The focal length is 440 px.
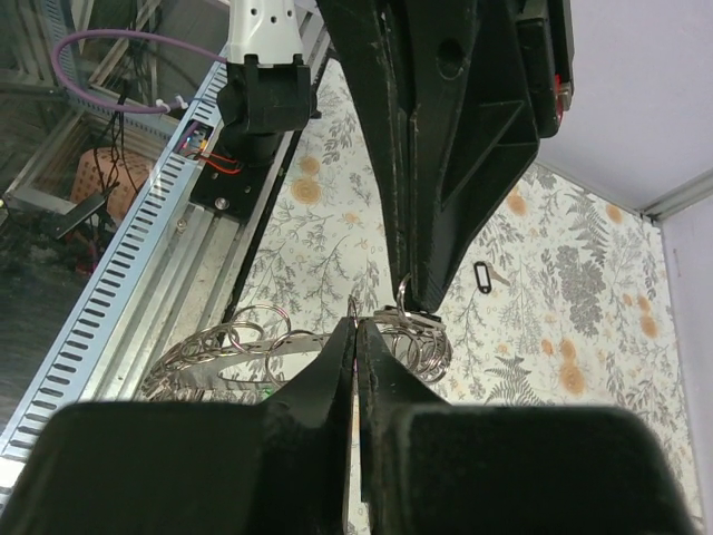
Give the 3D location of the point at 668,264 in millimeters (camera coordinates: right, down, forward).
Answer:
(582, -15, 813)

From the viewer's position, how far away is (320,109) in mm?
621

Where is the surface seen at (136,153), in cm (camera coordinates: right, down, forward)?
(-25.8, -13.7, 49.9)

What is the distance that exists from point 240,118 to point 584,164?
26.79 inches

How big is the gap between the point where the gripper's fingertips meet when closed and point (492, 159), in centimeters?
8.3

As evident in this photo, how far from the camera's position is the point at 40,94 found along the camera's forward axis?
19.41 inches

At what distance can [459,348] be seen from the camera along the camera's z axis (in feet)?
1.831

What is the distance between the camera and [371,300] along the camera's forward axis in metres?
0.535

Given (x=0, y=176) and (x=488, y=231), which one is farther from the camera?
(x=488, y=231)

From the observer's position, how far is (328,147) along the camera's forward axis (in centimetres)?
59.9

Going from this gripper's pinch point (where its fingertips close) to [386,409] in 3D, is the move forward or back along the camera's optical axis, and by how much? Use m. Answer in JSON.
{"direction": "back", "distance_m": 0.076}

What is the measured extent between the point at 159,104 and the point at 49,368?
12.42 inches

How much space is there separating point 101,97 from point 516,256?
58.7 centimetres

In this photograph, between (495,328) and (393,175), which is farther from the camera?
(495,328)

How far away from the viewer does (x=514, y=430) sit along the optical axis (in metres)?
0.033

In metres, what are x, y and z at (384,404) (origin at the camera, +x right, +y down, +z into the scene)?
(0.004, 0.023, 0.077)

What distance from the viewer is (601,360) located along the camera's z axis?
0.647 meters

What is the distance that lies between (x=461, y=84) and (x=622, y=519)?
4.55 inches

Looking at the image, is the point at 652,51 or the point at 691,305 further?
the point at 691,305

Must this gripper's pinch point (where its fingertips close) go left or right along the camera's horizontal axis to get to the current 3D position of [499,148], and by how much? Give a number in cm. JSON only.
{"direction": "right", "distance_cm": 5.4}

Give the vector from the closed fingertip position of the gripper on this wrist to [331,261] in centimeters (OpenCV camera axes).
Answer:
(-3.5, -3.2, 38.4)

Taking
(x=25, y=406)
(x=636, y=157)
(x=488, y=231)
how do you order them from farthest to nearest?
1. (x=636, y=157)
2. (x=488, y=231)
3. (x=25, y=406)

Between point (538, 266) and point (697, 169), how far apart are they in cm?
40.3

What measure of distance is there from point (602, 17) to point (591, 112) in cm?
16.4

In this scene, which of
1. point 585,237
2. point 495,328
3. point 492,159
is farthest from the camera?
point 585,237

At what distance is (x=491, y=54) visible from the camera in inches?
5.36

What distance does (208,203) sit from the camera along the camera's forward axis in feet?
1.618
